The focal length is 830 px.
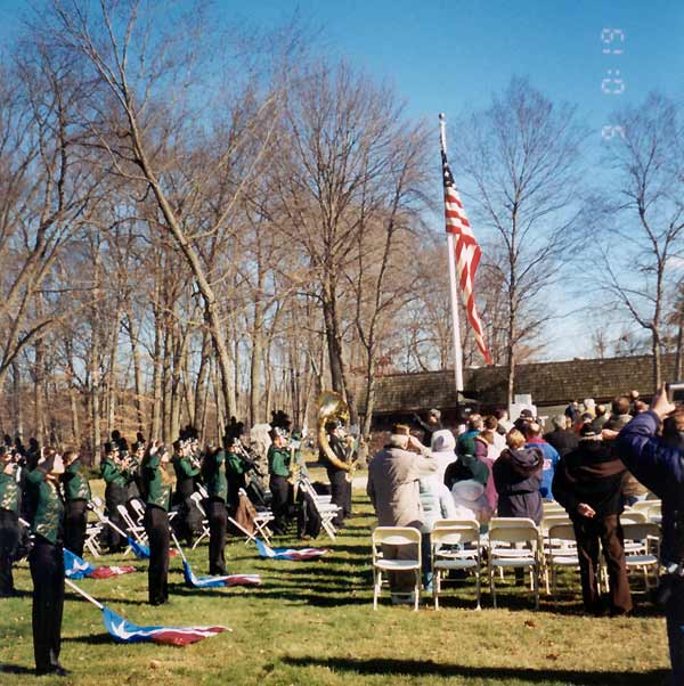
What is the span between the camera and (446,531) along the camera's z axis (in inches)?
324

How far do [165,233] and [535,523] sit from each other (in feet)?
59.8

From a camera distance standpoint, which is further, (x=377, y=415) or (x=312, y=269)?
(x=377, y=415)

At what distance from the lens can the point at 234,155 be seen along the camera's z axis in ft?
68.5

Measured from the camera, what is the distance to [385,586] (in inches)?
366

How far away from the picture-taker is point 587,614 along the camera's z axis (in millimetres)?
7559

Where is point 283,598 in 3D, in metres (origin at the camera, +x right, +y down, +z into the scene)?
(-0.64, 2.77, 8.95)

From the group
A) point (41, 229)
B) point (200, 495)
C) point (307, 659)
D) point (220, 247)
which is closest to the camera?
point (307, 659)

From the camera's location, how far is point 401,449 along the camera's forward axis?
28.3ft

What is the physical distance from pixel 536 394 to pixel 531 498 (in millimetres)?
28077

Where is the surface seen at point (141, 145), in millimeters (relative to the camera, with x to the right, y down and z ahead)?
(-4036, -3990, 16656)

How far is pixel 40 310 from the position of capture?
1208 inches

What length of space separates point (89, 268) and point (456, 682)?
94.5 ft

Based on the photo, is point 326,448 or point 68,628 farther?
point 326,448

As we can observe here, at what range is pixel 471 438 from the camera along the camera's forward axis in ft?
33.0

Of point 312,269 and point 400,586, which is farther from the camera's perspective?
point 312,269

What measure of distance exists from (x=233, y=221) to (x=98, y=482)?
10.6 meters

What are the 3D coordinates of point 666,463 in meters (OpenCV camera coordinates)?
(1.96, 0.73, 5.00)

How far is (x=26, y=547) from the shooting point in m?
12.7

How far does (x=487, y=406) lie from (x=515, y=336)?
631 cm

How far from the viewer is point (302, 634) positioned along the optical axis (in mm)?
7340

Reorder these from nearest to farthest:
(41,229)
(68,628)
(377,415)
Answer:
1. (68,628)
2. (41,229)
3. (377,415)

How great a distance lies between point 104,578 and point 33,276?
1181 cm
